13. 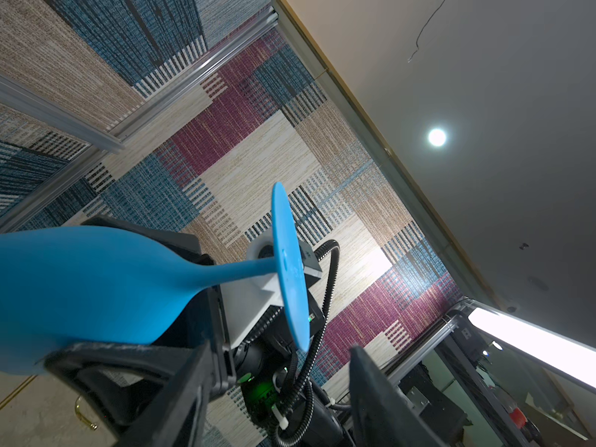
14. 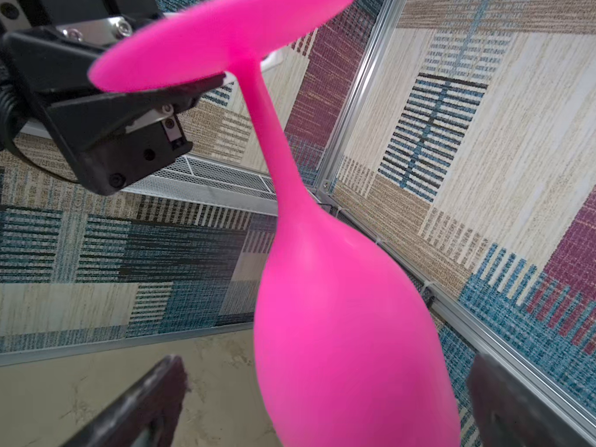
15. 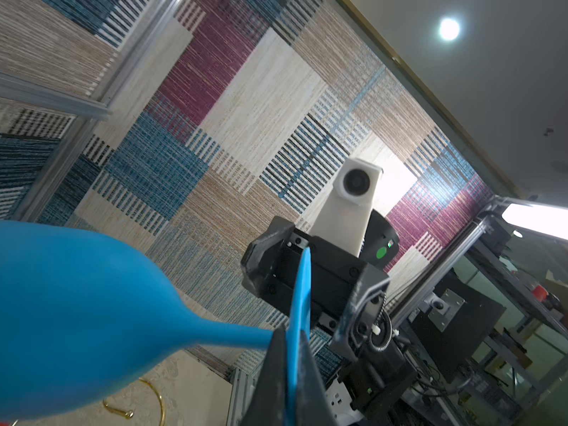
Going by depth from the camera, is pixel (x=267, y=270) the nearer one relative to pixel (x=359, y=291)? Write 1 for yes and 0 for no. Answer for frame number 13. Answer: 1
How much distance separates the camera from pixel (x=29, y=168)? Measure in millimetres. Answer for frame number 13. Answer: 551
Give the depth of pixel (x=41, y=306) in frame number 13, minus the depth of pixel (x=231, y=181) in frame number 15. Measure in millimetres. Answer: -570
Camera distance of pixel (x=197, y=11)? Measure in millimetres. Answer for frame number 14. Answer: 64
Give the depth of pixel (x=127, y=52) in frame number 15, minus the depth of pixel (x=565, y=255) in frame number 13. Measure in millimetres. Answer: -1213
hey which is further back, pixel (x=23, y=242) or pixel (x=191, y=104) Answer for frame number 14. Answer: pixel (x=23, y=242)
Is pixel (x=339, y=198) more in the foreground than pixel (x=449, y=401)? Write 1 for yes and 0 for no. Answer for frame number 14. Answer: 0
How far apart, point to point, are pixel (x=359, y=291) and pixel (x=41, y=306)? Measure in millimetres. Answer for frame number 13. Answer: 763
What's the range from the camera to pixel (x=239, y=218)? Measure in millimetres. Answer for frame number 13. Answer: 722
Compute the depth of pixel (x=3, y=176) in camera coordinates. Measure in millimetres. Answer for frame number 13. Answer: 518
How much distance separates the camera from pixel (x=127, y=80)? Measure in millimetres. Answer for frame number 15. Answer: 608
